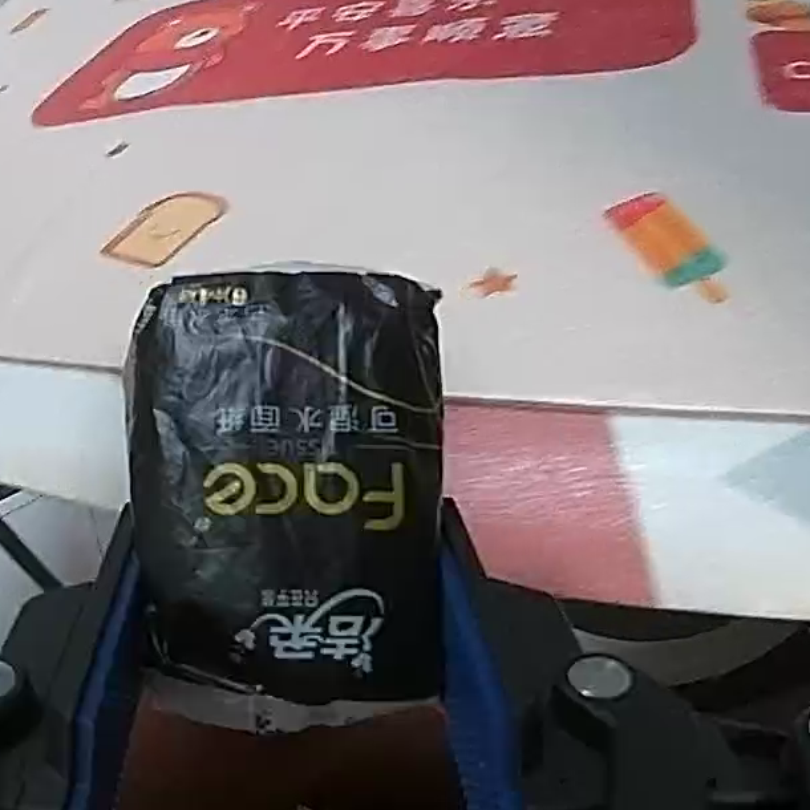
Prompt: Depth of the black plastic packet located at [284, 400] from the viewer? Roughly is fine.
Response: Estimated at 11cm.

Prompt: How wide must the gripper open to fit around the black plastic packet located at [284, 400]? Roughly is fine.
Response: I'd put it at 4cm.

